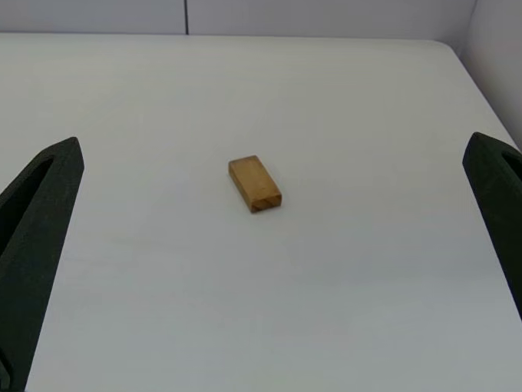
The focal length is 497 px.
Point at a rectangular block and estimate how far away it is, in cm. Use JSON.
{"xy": [254, 183], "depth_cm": 43.8}
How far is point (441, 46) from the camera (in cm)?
69.1
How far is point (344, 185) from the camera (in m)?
0.465
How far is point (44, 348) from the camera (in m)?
0.337
